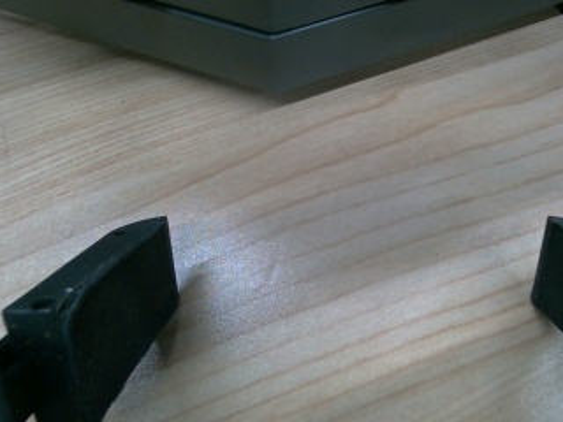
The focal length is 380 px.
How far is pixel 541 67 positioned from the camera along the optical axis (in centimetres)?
15.6

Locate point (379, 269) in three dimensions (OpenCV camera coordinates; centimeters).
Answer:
(3.2, 1.9, 12.3)

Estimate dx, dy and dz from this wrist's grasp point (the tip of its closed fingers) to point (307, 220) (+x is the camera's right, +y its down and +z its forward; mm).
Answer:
(-11, -4, 22)

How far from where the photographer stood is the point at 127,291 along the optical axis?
0.078 metres

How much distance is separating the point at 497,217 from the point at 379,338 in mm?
60

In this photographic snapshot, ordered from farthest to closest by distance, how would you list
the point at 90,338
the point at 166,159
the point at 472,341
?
the point at 166,159 > the point at 472,341 > the point at 90,338

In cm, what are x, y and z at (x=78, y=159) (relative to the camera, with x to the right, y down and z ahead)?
(-7.9, -2.0, 15.6)

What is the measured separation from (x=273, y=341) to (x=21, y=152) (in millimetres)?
126

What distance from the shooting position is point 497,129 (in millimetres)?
144

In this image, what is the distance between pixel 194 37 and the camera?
0.145 m

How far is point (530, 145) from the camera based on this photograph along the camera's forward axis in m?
0.139

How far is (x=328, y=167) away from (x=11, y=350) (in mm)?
107

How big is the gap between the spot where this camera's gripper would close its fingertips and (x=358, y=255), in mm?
17

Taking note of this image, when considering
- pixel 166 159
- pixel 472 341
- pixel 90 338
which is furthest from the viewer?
pixel 166 159

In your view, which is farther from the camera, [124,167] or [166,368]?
[124,167]

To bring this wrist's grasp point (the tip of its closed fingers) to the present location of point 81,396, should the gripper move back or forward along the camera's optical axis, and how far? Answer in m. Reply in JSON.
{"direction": "back", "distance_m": 0.047}

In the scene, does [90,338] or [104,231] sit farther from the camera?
[104,231]

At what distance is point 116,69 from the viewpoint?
0.178 metres

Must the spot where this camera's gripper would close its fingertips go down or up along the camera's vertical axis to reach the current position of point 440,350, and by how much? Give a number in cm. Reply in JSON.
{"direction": "down", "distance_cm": 3.4}

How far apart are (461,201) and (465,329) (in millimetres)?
45

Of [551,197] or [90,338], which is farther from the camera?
[551,197]

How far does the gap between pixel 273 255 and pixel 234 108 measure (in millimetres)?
68

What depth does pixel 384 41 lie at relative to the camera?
0.483 feet

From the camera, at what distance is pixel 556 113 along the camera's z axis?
0.473ft

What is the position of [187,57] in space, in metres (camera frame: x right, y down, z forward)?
(-0.037, -0.061, 0.156)

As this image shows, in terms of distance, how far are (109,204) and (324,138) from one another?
8.4cm

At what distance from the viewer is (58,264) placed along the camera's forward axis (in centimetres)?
13.7
